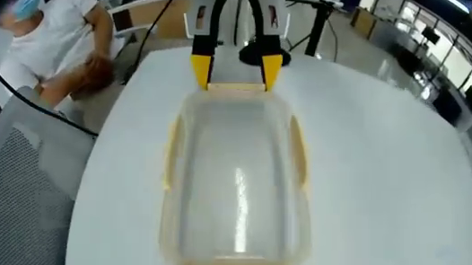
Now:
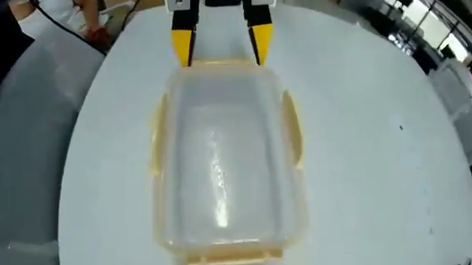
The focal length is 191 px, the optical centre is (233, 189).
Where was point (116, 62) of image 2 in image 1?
[105, 170]
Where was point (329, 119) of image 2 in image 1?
out of view
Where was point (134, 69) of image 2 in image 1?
[127, 205]
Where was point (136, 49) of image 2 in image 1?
[133, 151]
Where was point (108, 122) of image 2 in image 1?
out of view
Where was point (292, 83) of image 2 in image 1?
out of view
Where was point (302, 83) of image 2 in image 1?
out of view
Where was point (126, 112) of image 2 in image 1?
out of view
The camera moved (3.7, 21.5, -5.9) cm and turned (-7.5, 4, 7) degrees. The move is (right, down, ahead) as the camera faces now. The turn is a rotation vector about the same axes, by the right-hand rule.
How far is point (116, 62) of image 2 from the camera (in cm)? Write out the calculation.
Match in image 1: (105, 170)
Lens distortion: too large to triangulate
Depth by eye ≈ 25.6 cm
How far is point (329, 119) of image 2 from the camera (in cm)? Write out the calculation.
Match in image 1: out of view, so can't triangulate
Depth by eye ≈ 23.5 cm
